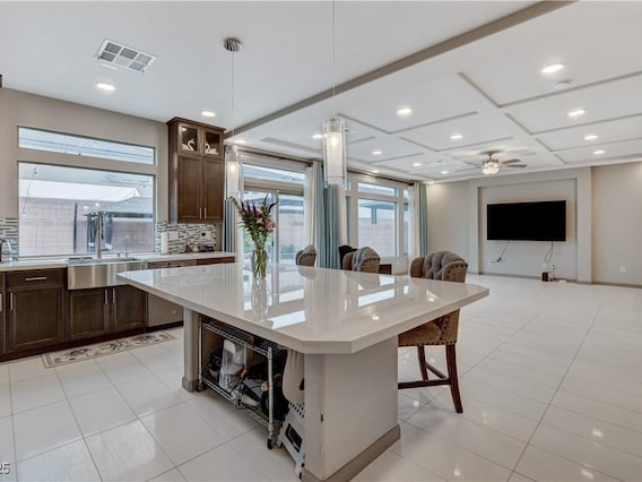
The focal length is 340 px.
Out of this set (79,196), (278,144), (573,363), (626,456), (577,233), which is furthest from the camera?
(577,233)

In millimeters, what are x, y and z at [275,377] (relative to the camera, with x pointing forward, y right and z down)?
(2000, -269, 794)

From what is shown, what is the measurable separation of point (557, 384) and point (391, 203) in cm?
726

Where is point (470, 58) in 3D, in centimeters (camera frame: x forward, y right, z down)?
(284, 121, -148)

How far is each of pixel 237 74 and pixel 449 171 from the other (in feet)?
21.6

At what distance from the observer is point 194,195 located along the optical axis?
15.3ft

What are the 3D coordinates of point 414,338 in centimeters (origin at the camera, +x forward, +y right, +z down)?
(232, 62, 65)

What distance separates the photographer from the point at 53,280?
11.0 ft

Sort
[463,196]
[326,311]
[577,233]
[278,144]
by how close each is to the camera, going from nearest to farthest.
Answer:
[326,311] < [278,144] < [577,233] < [463,196]

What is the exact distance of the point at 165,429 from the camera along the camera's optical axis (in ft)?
6.89

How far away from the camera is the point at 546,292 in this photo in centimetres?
691

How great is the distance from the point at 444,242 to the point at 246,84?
27.8ft

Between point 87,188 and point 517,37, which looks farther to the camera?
point 87,188

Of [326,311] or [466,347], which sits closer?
[326,311]

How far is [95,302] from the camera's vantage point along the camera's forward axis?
363 centimetres

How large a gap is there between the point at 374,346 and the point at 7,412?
2506mm

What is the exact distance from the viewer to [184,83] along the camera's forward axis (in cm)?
342

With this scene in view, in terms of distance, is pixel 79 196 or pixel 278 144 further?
pixel 278 144

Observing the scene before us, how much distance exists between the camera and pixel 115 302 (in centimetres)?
378

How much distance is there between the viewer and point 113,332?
378 centimetres

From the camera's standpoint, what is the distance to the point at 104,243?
166 inches

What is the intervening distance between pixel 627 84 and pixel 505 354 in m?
2.99

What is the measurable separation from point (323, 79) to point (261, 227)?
177 cm
